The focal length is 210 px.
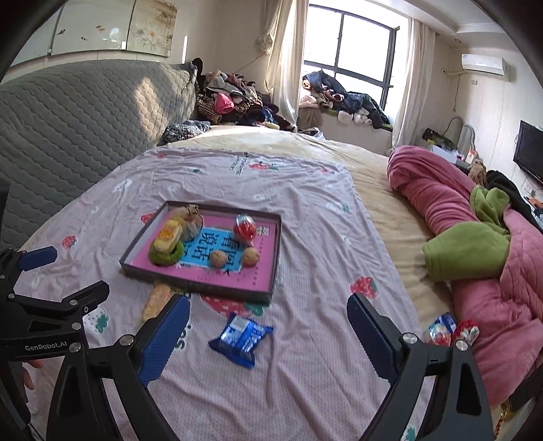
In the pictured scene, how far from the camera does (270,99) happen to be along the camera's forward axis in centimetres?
209.1

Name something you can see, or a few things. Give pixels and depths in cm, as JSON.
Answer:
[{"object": "blue packet", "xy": [241, 338], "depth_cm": 26.1}]

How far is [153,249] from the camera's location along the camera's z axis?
37.0 cm

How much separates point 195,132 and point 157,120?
280mm

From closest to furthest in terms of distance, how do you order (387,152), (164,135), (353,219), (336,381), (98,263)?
(336,381)
(98,263)
(353,219)
(164,135)
(387,152)

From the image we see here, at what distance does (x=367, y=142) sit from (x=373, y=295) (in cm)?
278.1

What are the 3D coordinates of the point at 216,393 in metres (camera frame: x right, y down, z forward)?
(-0.068, 0.200, 0.205)

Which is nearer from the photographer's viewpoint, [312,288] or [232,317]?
[232,317]

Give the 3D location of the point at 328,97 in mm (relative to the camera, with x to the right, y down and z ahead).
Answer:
(789, -1868, 2249)

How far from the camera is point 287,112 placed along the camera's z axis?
6.875 ft

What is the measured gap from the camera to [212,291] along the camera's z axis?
0.335m

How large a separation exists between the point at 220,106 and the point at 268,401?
1886mm

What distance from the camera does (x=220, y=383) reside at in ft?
0.713

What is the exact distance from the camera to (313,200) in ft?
2.008

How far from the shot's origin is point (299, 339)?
0.287m

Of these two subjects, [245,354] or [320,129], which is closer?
[245,354]

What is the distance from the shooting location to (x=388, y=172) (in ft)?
2.673

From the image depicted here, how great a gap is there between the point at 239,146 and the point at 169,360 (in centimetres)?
104.2
